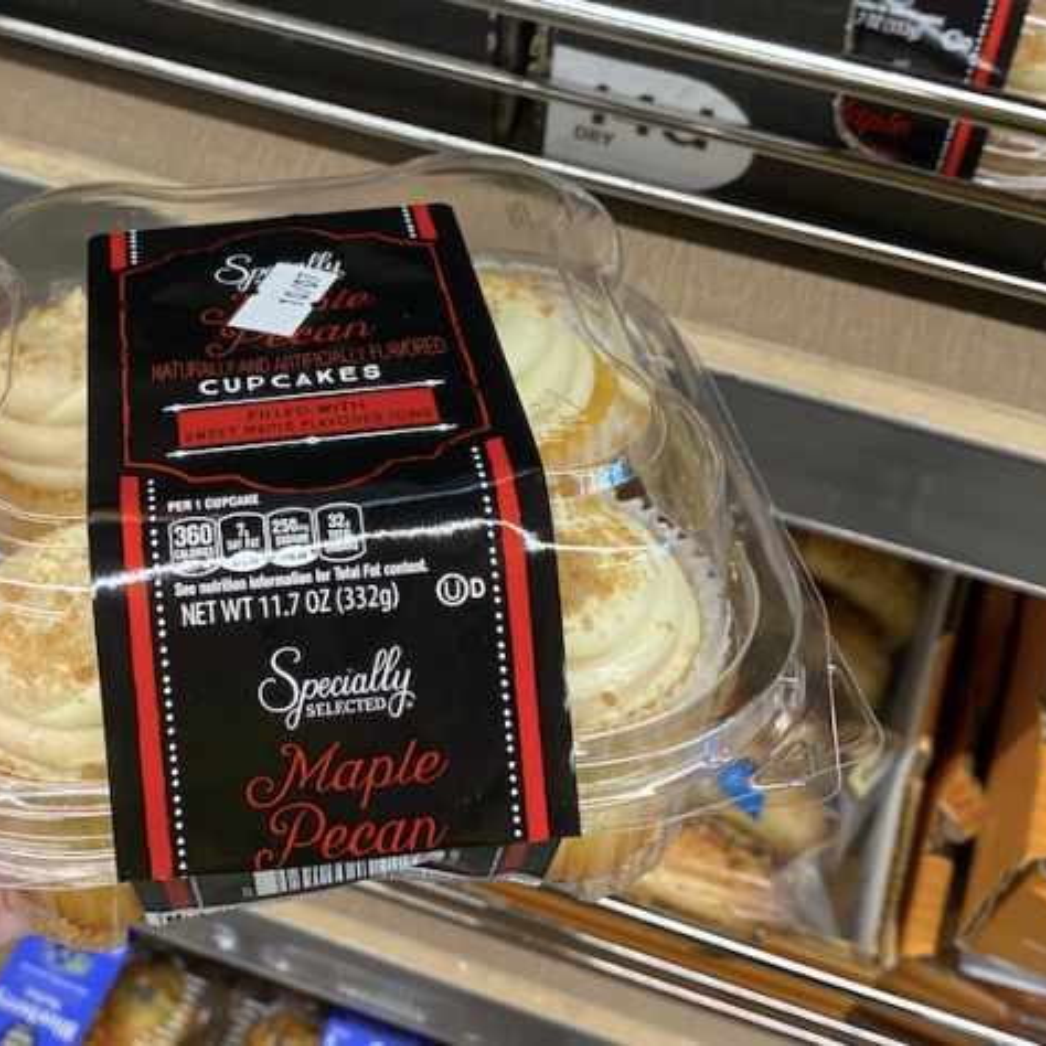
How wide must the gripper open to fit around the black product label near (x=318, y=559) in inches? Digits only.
3.1
